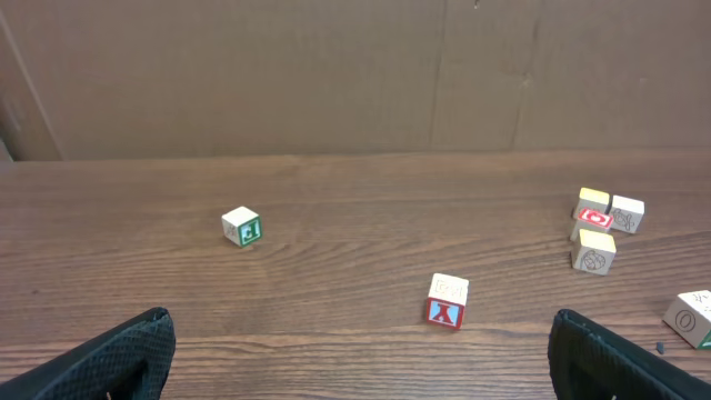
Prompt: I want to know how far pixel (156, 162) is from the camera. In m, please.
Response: Depth: 0.594m.

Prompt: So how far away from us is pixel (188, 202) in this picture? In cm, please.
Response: 48.1cm.

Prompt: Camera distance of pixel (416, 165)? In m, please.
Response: Roughly 0.580m from the viewpoint.

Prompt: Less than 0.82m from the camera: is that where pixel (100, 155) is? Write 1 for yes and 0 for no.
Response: 1

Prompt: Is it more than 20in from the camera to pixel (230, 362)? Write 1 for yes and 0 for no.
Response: 0

